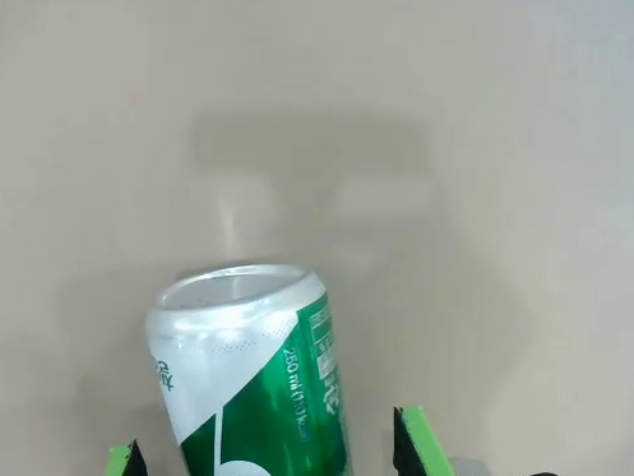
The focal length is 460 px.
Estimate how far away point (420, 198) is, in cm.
15.0
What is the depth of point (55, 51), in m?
0.142
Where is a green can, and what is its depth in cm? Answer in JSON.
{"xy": [241, 334], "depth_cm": 11.1}
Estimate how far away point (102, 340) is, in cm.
16.4
